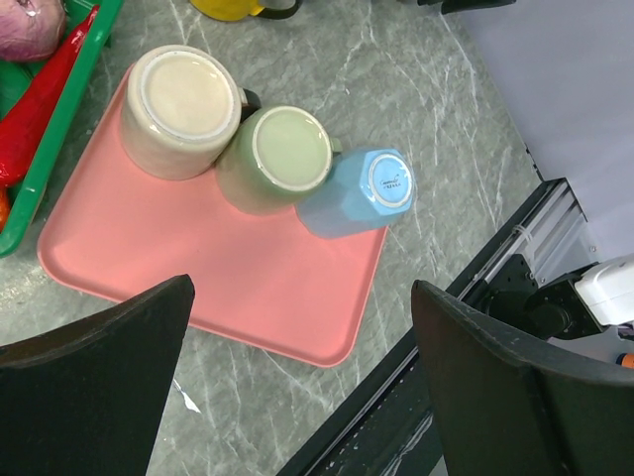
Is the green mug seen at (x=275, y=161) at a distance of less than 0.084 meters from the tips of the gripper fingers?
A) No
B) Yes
A) No
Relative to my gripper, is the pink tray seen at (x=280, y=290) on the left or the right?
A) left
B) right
A) left
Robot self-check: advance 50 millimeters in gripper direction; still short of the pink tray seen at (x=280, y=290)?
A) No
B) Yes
B) Yes
